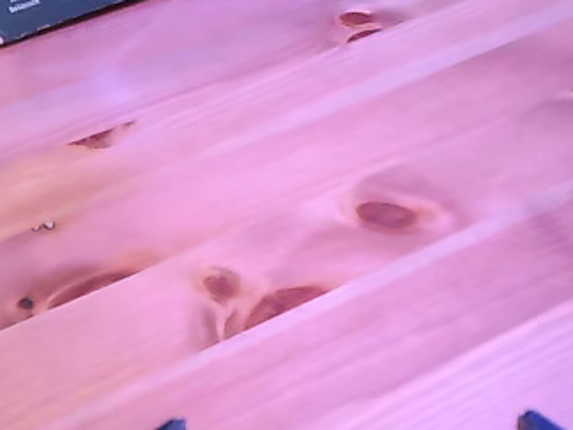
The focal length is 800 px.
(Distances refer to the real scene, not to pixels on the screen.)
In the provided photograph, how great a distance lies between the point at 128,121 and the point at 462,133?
14.9cm

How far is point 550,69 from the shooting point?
364 millimetres

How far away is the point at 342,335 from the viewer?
10.34 inches

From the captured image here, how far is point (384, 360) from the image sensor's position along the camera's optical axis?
0.253 m

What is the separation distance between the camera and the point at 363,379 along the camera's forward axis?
0.248m

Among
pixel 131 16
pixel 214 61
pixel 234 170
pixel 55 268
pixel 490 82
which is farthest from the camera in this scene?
pixel 131 16

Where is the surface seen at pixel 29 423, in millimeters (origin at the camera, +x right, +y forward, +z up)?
(-80, 250, -65)

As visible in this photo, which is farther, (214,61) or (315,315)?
(214,61)

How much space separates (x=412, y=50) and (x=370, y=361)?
7.42 inches

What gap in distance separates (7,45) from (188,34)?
96 millimetres

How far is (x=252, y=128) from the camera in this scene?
0.354 metres

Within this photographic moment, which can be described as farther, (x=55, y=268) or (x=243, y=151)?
(x=243, y=151)

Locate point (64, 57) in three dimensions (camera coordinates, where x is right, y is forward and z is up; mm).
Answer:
(-112, 417, 80)

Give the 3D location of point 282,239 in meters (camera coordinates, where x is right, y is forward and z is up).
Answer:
(-0.002, 0.300, -0.009)

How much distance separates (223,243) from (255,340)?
50 mm

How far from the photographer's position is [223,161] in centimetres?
33.9

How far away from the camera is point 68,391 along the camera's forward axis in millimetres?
258

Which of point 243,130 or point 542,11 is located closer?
point 243,130

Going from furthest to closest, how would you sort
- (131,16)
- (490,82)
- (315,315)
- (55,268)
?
(131,16) → (490,82) → (55,268) → (315,315)

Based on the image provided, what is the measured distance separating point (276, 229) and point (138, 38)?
17.1cm

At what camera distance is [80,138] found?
36.2 cm

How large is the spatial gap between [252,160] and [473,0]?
0.530 ft

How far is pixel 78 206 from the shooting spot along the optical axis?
327 mm
